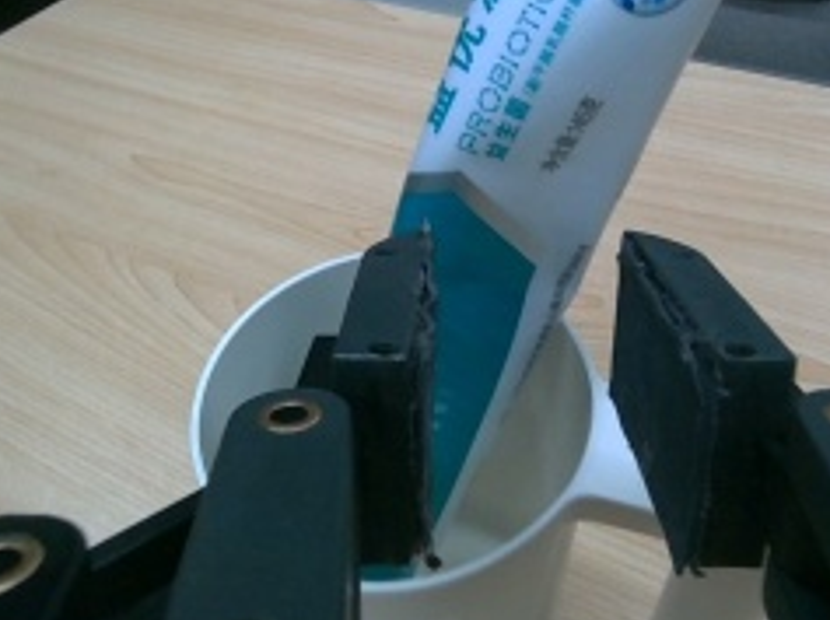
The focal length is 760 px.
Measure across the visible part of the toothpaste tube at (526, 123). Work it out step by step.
Physical size ≈ 3.6 cm
Edges: (443, 78), (625, 177)
Apparent size = sqrt((625 - 443)^2 + (177 - 78)^2) = 207 px
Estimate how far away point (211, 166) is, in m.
0.355
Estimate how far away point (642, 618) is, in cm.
20.2
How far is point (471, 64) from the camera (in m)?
0.127
